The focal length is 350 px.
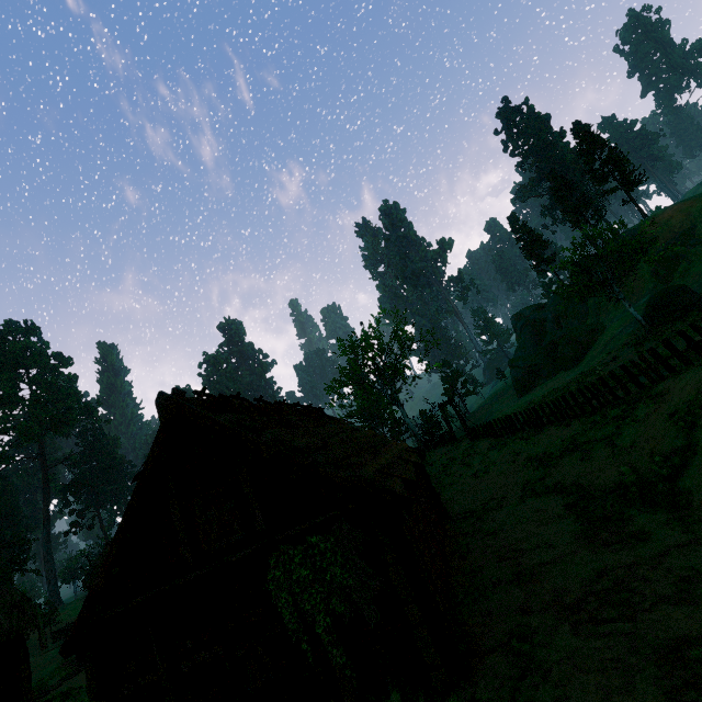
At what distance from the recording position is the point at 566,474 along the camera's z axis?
48.3 feet

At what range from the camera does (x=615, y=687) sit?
516 centimetres

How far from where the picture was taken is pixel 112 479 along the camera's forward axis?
7512cm

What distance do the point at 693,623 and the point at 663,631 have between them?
18.0 inches

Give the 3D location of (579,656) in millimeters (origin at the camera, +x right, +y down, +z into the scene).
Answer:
(3889, 5195, 5969)

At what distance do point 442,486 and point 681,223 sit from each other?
39.8 metres

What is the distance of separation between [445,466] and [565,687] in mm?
21270

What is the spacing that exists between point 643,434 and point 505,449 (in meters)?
9.24

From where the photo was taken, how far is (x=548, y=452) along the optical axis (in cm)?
1680

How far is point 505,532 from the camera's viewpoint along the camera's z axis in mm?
12539

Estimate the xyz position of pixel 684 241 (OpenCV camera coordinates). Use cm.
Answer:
(3461, -1131, 3638)

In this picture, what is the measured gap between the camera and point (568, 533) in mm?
10344

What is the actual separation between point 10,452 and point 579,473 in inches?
4260

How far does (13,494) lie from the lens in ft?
221

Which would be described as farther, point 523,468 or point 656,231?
point 656,231

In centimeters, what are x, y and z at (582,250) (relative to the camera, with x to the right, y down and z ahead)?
(1966, -851, 2975)

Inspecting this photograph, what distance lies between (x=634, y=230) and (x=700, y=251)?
30.5 ft

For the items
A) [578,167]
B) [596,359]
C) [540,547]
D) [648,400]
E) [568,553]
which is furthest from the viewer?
[578,167]

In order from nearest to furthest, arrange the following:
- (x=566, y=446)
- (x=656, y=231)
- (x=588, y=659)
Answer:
(x=588, y=659)
(x=566, y=446)
(x=656, y=231)

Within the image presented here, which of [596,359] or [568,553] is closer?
[568,553]

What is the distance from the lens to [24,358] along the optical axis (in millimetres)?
67312

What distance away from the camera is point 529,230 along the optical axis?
61594 millimetres

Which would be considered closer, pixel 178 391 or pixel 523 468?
pixel 178 391
